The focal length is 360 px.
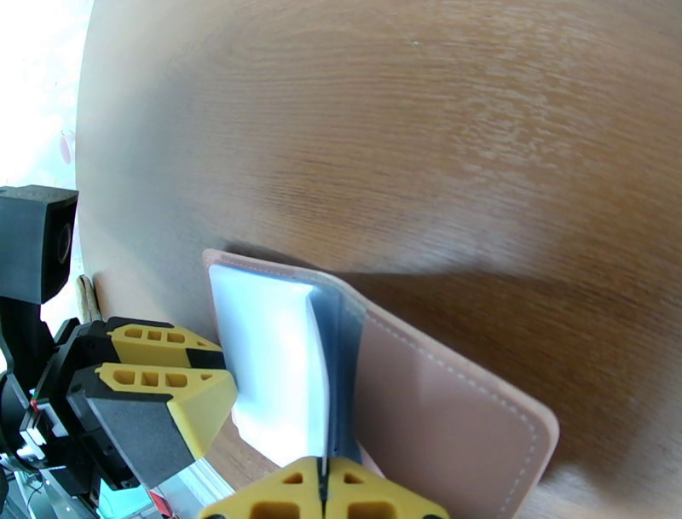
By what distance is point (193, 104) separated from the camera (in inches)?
5.89

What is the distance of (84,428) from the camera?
11.1cm

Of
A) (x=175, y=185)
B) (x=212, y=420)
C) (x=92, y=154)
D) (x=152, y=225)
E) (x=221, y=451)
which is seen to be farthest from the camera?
(x=92, y=154)

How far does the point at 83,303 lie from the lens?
420 mm

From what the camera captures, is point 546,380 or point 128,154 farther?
point 128,154

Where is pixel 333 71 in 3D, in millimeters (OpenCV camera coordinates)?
(0, -64, 95)

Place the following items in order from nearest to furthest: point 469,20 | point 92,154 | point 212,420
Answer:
1. point 469,20
2. point 212,420
3. point 92,154

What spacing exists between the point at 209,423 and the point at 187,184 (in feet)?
0.38

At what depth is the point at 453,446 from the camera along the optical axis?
3.50 inches

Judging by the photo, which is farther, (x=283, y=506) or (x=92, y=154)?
(x=92, y=154)

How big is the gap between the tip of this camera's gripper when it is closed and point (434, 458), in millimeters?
28

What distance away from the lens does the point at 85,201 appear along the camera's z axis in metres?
0.38

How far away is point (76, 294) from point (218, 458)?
36.1 centimetres

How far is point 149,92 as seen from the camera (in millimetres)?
183

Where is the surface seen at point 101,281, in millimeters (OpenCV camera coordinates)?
(-295, -4, 384)

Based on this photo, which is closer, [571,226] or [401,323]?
[571,226]

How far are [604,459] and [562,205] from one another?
0.07 metres

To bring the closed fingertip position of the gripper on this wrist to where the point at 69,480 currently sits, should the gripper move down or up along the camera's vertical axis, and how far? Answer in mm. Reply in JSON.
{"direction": "down", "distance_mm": 31}

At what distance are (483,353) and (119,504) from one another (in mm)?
848

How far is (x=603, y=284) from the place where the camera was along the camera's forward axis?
0.202 feet

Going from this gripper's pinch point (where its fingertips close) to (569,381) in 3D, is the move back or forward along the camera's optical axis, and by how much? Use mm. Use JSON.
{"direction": "back", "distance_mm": 18}

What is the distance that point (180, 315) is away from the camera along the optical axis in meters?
0.21

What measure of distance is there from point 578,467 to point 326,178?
115mm

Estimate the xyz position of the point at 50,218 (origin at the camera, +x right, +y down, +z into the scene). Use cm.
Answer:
(-10.4, -2.4, 9.8)

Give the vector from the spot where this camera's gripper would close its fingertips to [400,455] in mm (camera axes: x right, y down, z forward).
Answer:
(19, 5, 13)

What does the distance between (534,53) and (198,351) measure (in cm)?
17.5

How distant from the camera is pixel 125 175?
238 millimetres
